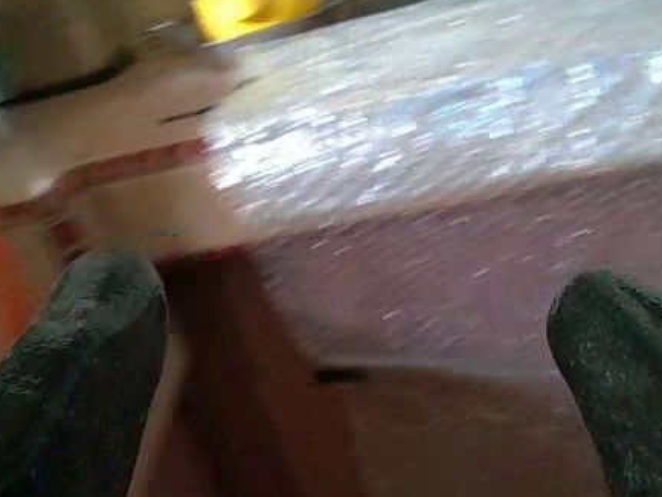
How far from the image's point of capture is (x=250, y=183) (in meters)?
0.373

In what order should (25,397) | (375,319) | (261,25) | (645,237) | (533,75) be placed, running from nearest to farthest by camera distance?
1. (25,397)
2. (533,75)
3. (645,237)
4. (375,319)
5. (261,25)

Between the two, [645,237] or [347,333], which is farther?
[347,333]

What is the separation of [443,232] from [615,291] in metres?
0.310

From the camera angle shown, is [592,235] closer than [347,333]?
Yes

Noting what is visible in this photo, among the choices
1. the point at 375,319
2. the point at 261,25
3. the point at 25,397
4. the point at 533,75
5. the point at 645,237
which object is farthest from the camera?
the point at 261,25

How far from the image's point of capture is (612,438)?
8.5cm

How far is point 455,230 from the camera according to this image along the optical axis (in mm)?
395

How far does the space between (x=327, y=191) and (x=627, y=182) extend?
177 millimetres

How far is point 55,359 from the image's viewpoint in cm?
6.7

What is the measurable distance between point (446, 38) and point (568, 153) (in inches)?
4.47

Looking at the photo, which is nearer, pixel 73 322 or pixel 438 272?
pixel 73 322

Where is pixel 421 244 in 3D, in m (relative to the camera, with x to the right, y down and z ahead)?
(0.060, -0.002, 0.405)

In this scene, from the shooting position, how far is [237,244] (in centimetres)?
41.7

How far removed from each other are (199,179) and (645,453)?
1.134 ft

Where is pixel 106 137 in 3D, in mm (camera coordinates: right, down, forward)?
(-165, -81, 452)

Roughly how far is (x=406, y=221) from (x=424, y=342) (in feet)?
0.397

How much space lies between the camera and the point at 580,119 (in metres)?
0.342

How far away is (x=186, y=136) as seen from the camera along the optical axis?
0.405 metres

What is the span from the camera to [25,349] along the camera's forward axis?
69mm

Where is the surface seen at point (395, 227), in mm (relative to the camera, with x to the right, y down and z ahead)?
(42, -13, 397)

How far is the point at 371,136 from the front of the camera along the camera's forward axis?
35.7cm

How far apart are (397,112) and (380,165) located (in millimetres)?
32
